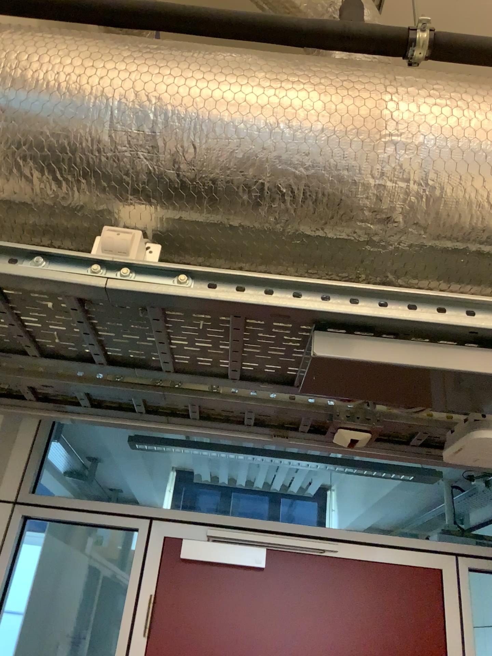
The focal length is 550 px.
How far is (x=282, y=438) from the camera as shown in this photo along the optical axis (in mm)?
1497

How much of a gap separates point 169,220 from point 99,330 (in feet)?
0.87

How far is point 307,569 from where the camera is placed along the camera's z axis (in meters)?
1.81

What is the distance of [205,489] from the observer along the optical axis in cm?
235

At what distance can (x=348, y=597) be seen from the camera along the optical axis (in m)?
1.77

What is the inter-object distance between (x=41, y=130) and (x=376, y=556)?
163 centimetres

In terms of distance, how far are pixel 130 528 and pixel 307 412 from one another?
0.93 metres

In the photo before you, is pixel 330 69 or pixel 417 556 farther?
pixel 417 556

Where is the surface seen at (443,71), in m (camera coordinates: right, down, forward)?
(0.40, -0.50, 1.10)

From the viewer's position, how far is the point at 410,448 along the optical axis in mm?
1482

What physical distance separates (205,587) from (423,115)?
4.99ft

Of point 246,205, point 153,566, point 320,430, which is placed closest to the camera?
point 246,205

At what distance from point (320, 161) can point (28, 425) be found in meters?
1.47

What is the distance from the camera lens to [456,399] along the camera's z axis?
1014 mm

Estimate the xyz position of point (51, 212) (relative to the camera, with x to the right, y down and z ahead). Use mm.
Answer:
(-369, -207, 1041)

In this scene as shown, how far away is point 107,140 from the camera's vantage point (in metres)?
0.99

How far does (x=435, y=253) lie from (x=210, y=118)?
491 mm

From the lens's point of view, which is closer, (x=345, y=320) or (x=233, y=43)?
(x=345, y=320)

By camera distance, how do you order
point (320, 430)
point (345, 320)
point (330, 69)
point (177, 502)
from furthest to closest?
point (177, 502) > point (320, 430) > point (330, 69) > point (345, 320)

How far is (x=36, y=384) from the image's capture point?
1.41 meters

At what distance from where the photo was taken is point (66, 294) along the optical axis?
0.97 meters

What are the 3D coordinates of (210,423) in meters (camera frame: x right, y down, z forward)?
(-0.10, 0.28, 1.51)

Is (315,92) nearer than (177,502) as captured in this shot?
Yes
